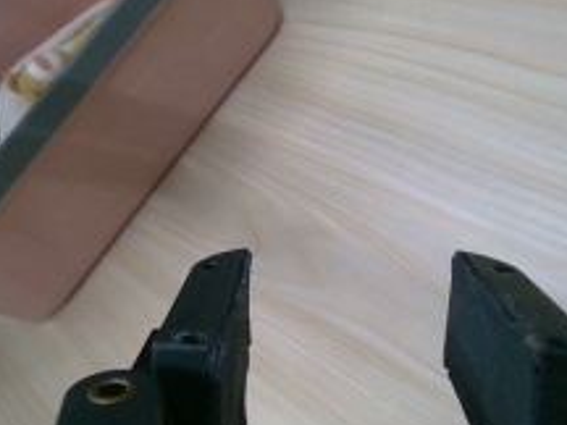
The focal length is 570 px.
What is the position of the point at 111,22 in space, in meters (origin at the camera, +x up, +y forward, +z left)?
(0.087, 0.270, 0.079)

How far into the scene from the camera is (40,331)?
329mm

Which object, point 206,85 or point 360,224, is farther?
point 206,85

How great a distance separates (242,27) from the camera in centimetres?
33.0

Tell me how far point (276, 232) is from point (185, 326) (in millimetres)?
205

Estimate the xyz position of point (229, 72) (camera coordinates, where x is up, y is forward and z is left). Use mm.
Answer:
(81, 337, 31)

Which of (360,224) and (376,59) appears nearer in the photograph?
(360,224)

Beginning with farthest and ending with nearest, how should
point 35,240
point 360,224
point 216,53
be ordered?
1. point 216,53
2. point 35,240
3. point 360,224

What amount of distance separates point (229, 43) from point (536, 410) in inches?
11.45

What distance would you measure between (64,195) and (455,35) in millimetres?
211

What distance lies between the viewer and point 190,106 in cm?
32.7

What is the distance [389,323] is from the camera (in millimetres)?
229

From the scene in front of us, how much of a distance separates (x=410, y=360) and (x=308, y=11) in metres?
0.222

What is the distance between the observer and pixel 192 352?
0.230 ft

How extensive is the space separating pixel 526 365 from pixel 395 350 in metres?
0.156

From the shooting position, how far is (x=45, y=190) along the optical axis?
283mm

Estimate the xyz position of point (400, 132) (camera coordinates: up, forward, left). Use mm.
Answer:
(38, 272, -55)

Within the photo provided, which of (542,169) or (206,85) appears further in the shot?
(206,85)

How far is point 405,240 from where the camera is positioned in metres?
0.244

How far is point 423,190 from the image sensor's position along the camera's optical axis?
25.1cm

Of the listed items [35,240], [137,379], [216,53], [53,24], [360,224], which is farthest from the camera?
[53,24]

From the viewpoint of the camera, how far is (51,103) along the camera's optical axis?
0.266m
